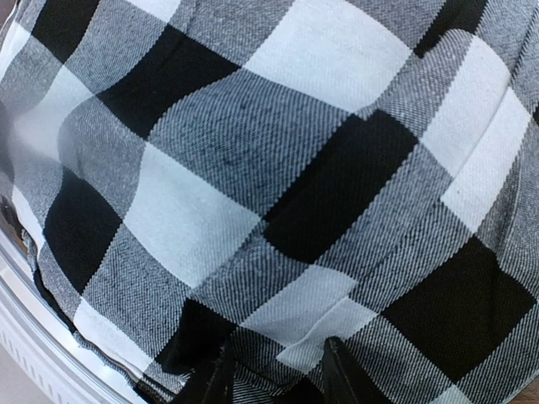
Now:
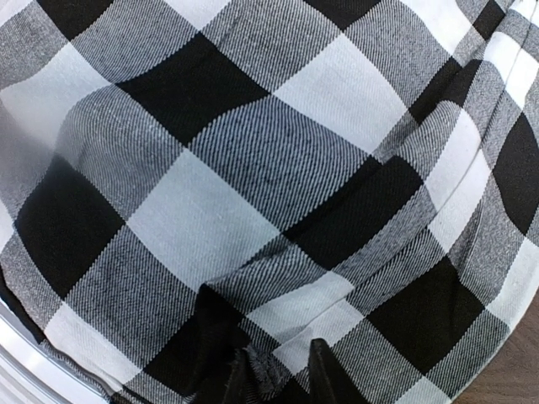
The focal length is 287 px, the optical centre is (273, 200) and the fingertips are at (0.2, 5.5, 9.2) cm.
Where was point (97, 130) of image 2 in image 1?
[80, 139]
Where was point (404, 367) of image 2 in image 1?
[431, 372]
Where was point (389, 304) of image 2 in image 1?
[408, 298]
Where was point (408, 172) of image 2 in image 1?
[392, 129]
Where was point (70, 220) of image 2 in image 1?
[80, 221]
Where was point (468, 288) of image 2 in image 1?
[512, 276]
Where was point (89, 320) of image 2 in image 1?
[103, 312]
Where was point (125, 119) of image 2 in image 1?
[97, 125]
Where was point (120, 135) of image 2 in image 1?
[96, 141]
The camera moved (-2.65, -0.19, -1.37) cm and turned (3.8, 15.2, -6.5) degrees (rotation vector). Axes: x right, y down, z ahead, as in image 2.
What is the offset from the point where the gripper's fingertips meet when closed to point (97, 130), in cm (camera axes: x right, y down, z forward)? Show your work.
Same point in image 1: (80, 139)
Lens distortion: too large to triangulate
Estimated depth ≈ 8.6 cm
Right of the camera ≈ -6.2 cm
Down from the camera ≈ -2.5 cm
From the fingertips = (right, down, depth) - fingertips = (-6.2, -2.5, 8.6) - (0.2, 5.5, 9.2) = (-6.4, -8.0, -0.6) cm
Is that point where the fingertips would close? no
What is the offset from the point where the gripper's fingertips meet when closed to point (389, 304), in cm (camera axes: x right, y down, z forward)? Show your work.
Same point in image 1: (408, 298)
Lens distortion: noticeable, but triangulation still works here
With the camera's turn undone = (408, 298) rotated by (-3.8, -15.2, 6.5) degrees = (314, 321)
Shift in x = 314 - 389 = -75 px
Pixels from centre = 314 - 273 = 41 px
Depth = (focal length * move right - pixels from centre * move ahead) / shift = (287 * (-2.65) - 41 * (-1.37)) / (-75) = (-760.55 - (-56.17)) / (-75) = -704.38 / (-75) = 9.4 cm
Right of the camera ≈ 4.2 cm
Down from the camera ≈ 3.8 cm
From the fingertips = (right, down, depth) - fingertips = (4.2, 3.8, 9.4) - (0.2, 5.5, 9.2) = (4.0, -1.7, 0.2) cm
Is that point where the fingertips would close? maybe
